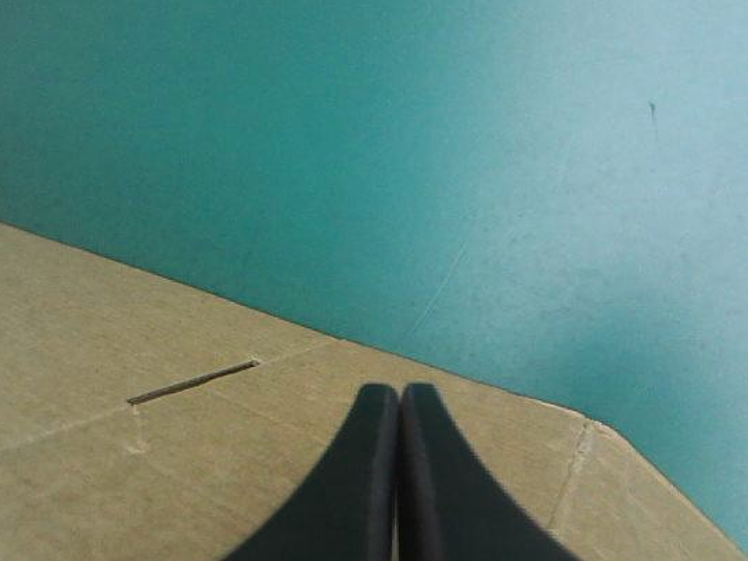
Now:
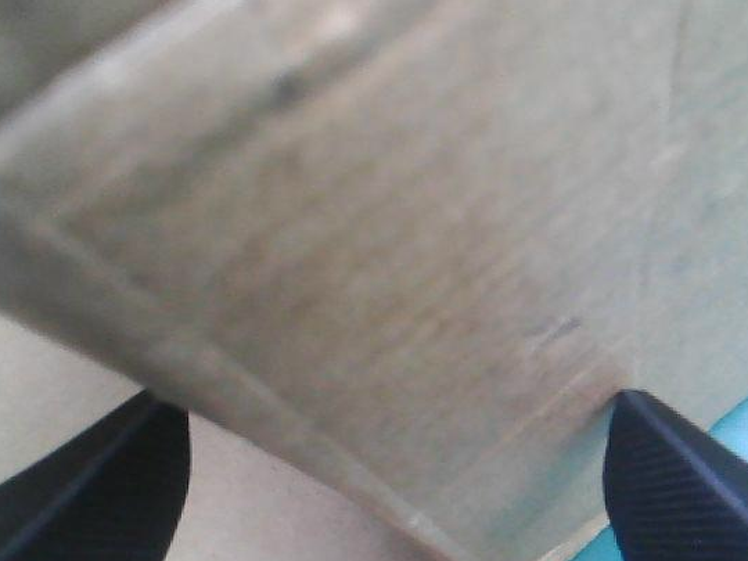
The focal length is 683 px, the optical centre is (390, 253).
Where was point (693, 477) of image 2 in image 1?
on the gripper
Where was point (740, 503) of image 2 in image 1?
on the gripper
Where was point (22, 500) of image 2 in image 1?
on the gripper
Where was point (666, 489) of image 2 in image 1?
on the gripper
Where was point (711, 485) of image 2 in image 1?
on the gripper
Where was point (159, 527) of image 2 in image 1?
on the gripper
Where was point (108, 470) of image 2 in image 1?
on the gripper
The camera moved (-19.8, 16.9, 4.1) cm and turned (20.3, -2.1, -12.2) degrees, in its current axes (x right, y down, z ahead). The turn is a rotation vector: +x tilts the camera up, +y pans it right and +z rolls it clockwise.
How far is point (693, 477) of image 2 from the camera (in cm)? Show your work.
In image 1: it moves with the camera, so can't triangulate
Estimated depth ≈ 9.1 cm
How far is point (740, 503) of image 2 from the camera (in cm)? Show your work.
In image 1: it moves with the camera, so can't triangulate
Estimated depth ≈ 8.3 cm
